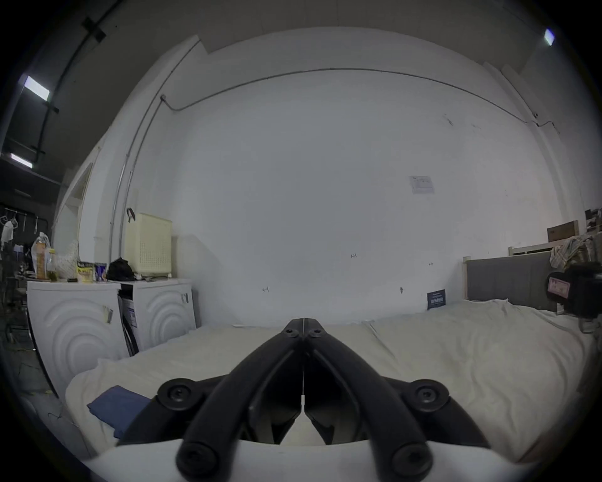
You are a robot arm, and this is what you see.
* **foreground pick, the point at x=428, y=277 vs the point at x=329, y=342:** point at x=329, y=342
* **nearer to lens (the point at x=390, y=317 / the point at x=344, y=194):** point at x=390, y=317
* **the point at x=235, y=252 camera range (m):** 1.33
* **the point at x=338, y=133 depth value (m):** 1.36
